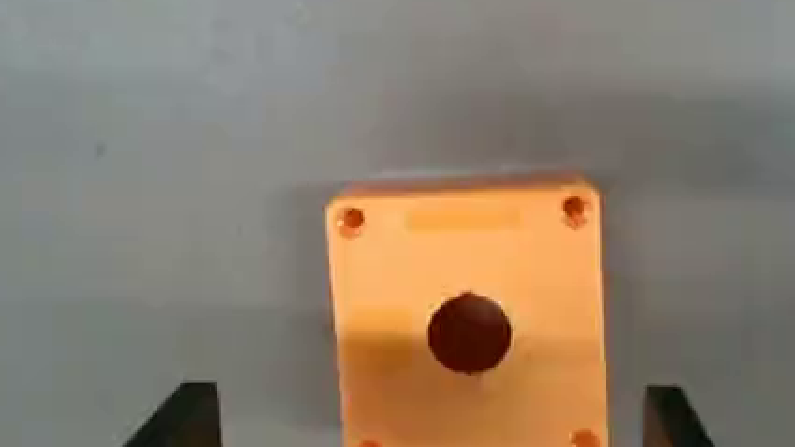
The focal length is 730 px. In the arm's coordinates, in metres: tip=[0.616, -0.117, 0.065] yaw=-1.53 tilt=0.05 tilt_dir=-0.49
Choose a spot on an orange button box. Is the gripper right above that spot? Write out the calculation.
Orange button box: at (468, 322)
Where the gripper would land: (442, 336)
Error right in the image ≈ 0.007 m
Error up in the image ≈ 0.002 m
Image right, in the arm's axes = (cos(yaw), sin(yaw)) = (cos(-1.53), sin(-1.53)) = (0.041, -0.999)
Image up, in the arm's axes = (-sin(yaw), cos(yaw)) = (0.999, 0.041)
Move = error right × image right + error up × image up = 0.007 × (0.041, -0.999) + 0.002 × (0.999, 0.041) = (0.002, -0.007) m
Goal = tip + move = (0.616, -0.117) + (0.002, -0.007) = (0.618, -0.124) m
Length of the move = √(0.002² + (-0.007)²) = 0.007 m
Lined up (within 0.02 m)? 0.007 < 0.02, so yes
